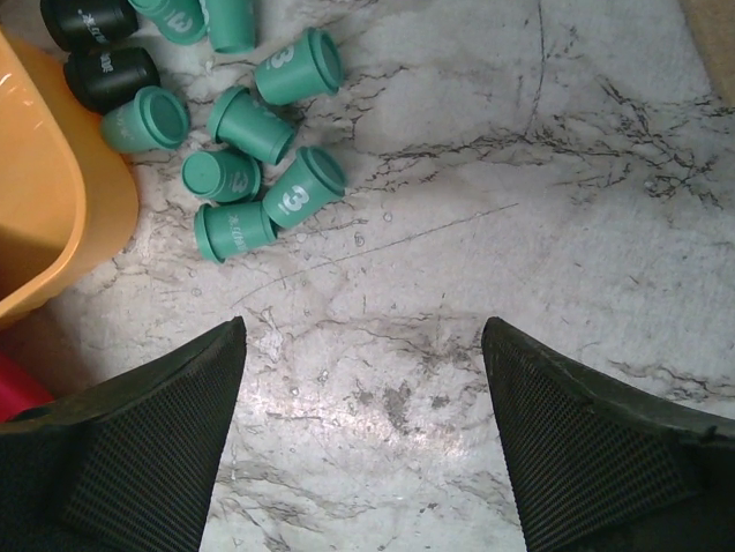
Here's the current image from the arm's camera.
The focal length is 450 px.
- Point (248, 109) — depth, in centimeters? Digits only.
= 25.0
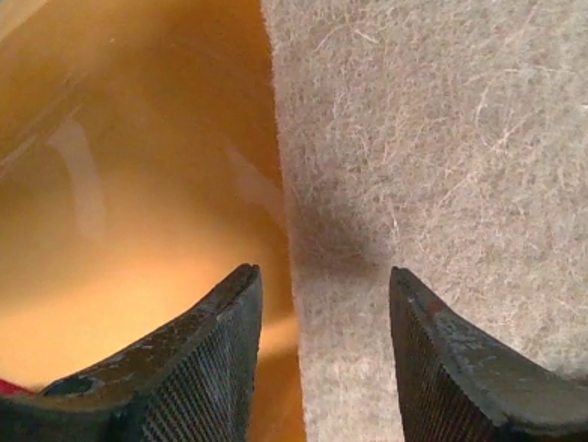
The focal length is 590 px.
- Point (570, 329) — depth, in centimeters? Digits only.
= 15.2
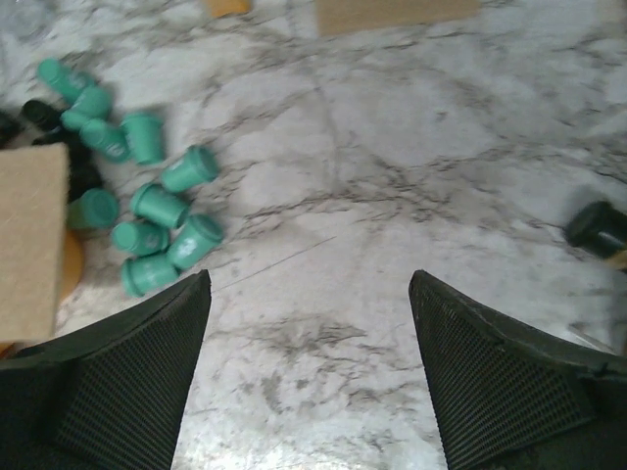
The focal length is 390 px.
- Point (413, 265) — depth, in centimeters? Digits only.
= 32.8
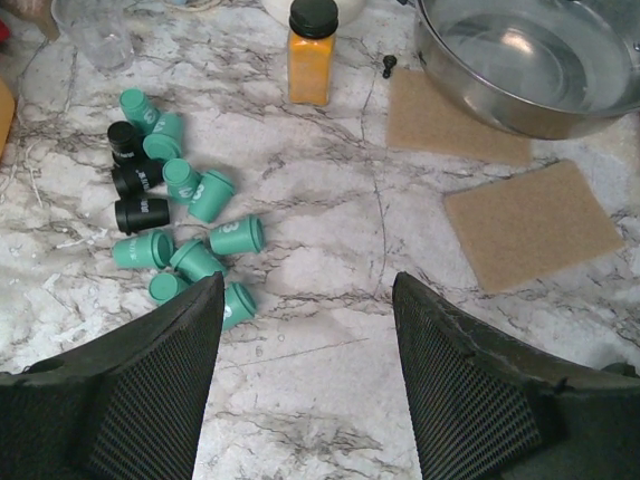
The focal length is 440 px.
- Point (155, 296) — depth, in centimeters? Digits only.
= 34.7
